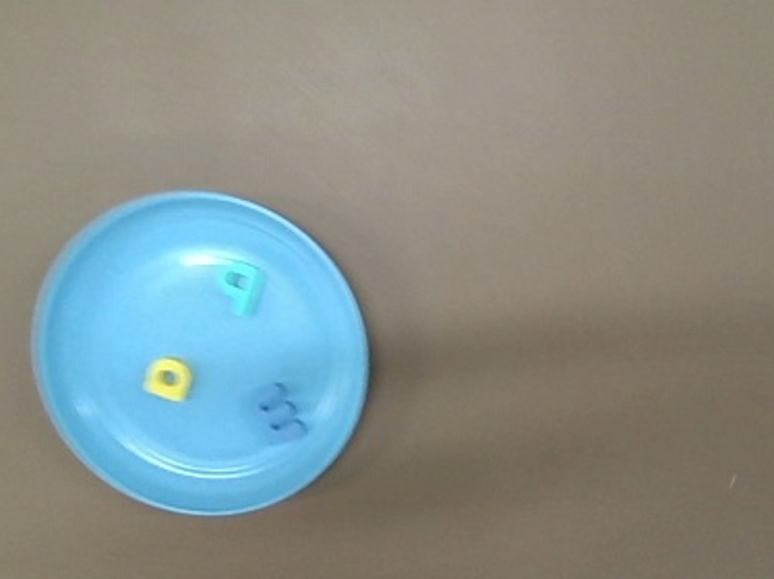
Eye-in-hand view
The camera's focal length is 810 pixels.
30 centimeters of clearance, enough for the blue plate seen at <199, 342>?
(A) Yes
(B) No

A

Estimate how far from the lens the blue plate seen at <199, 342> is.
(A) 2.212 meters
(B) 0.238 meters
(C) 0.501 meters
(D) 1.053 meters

C

